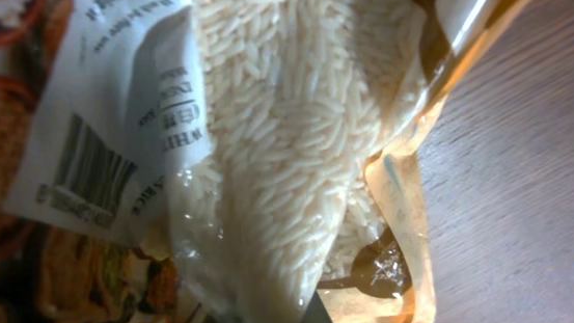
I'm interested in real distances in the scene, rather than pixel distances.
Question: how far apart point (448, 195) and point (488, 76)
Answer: Roughly 0.042 meters

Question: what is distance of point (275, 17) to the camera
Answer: Roughly 0.078 meters

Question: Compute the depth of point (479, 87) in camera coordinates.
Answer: Roughly 0.104 meters

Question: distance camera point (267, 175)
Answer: Roughly 0.079 meters

